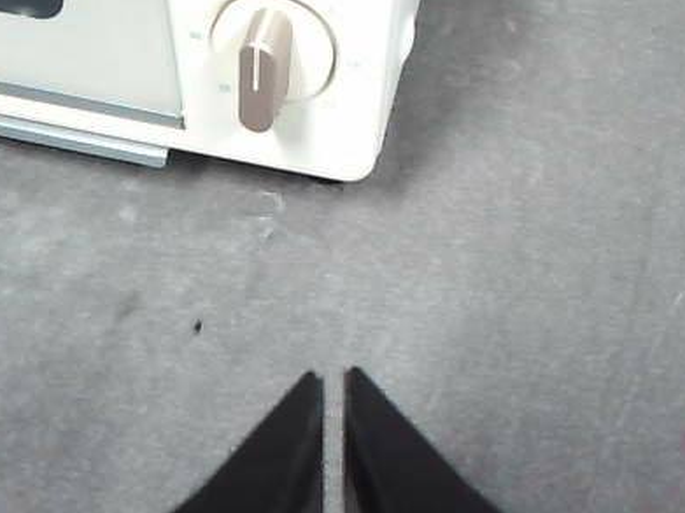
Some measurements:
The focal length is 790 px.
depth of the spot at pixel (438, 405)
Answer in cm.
around 24.3 centimetres
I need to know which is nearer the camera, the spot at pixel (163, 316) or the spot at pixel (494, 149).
the spot at pixel (163, 316)
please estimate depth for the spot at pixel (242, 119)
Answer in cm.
around 22.0 centimetres
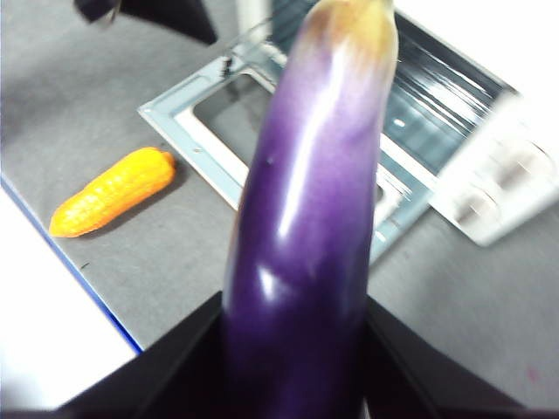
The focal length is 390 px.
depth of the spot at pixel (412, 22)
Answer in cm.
around 29.4 centimetres
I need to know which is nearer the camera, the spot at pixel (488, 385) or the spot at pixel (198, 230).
the spot at pixel (488, 385)
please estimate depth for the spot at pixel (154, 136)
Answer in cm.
around 46.3 centimetres
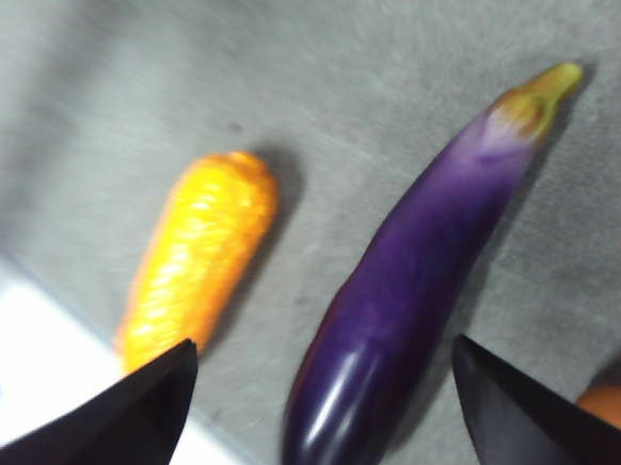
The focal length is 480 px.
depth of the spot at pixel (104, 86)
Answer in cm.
around 30.8 centimetres
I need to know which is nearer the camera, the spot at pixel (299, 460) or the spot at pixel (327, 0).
the spot at pixel (299, 460)
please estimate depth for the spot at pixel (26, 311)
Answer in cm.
around 33.4 centimetres
